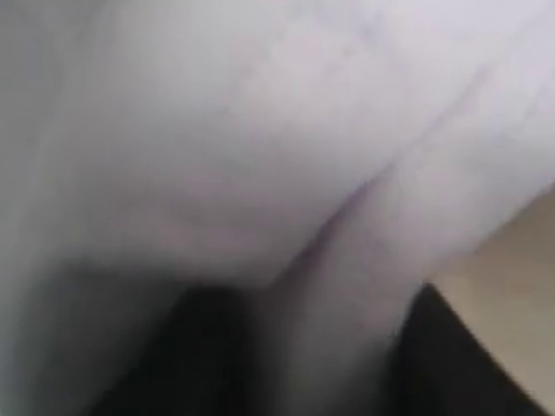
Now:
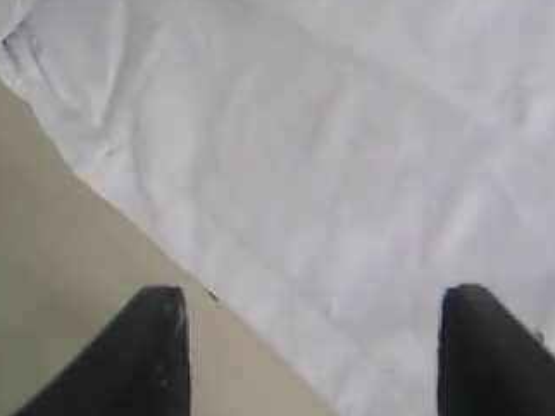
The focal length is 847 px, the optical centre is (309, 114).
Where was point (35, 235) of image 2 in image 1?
out of view
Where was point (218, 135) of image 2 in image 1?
out of view
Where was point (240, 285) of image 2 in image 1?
out of view
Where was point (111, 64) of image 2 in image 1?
out of view
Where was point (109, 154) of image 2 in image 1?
out of view
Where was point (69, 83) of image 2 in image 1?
out of view
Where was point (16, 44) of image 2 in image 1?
out of view
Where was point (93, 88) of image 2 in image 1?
out of view
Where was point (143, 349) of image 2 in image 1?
on the gripper
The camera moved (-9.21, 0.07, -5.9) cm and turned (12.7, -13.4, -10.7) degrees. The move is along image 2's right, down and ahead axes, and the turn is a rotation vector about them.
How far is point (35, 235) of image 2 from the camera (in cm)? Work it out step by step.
In image 1: out of view, so can't triangulate
Estimated depth ≈ 43.5 cm
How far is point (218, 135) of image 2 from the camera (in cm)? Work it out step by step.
In image 1: out of view, so can't triangulate
Estimated depth ≈ 32.2 cm
